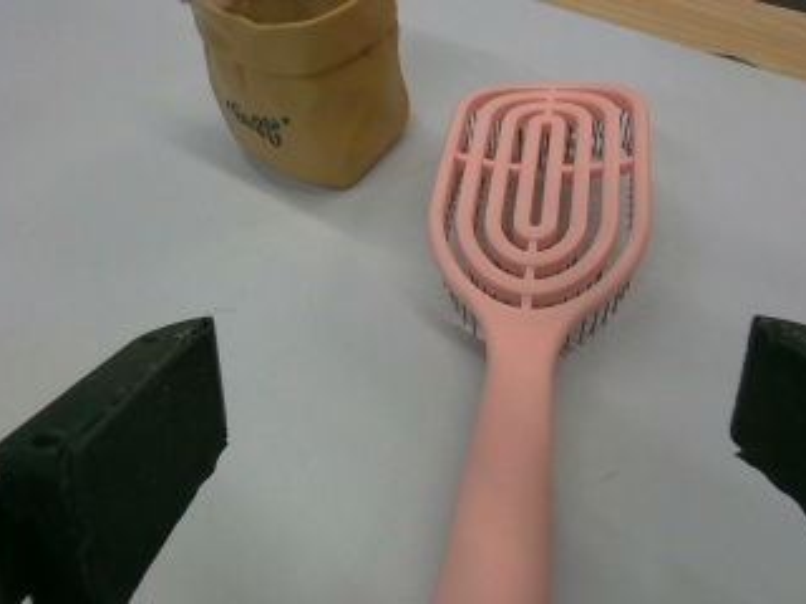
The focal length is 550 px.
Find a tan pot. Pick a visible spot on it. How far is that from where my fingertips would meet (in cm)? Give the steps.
Where the fingertips would meet: pixel (470, 333), depth ≈ 11.2 cm
Tan pot: pixel (308, 81), depth ≈ 19.4 cm
Ahead = object depth - fingertip depth = 19.4 - 11.2 = 8.2 cm
Right of the fingertips ≈ -5.1 cm
Down from the fingertips ≈ -8.5 cm
Total distance = sqrt(ahead^2 + right^2 + down^2) = sqrt(8.2^2 + (-5.1)^2 + (-8.5)^2) = 12.9 cm
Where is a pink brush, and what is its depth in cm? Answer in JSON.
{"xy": [540, 195], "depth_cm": 19.2}
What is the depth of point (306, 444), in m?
0.18
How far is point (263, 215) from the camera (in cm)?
23.7
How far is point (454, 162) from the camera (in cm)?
20.1
